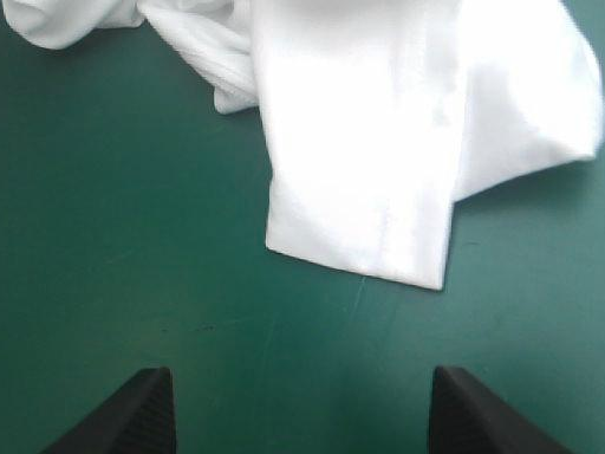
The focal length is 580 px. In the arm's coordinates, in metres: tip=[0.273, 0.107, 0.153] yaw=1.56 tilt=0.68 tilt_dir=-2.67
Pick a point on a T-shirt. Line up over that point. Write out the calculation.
T-shirt: pixel (375, 155)
Going straight down, the gripper lands at: (374, 404)
Gap right in the image ≈ 0.005 m
Gap up in the image ≈ 0.081 m
Image right, in the arm's axes = (cos(yaw), sin(yaw)) = (cos(1.56), sin(1.56)) = (0.011, 1.000)
Image up, in the arm's axes = (-sin(yaw), cos(yaw)) = (-1.000, 0.011)
Move = gap right × image right + gap up × image up = 0.005 × (0.011, 1.000) + 0.081 × (-1.000, 0.011) = (-0.081, 0.006) m
Target = tip + move = (0.273, 0.107) + (-0.081, 0.006) = (0.192, 0.113) m
Distance to move = √((-0.081)² + 0.006²) = 0.081 m
Lined up already (within 0.02 m)? 0.081 ≥ 0.02, so no
